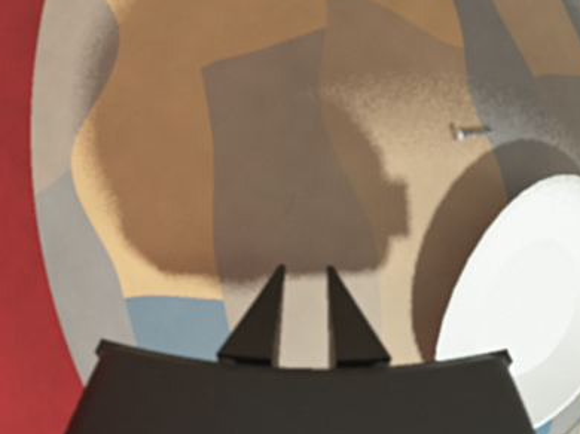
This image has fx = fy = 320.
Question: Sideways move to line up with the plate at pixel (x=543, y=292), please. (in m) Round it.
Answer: Right 0.13 m.

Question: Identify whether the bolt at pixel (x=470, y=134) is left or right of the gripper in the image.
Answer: Right.

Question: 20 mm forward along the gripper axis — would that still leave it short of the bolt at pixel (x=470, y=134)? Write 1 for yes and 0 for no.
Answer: 1

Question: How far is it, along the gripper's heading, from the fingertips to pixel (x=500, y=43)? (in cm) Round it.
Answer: 7 cm.

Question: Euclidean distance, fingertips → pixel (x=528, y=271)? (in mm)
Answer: 113 mm.

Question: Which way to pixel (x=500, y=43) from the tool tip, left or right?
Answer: Right.

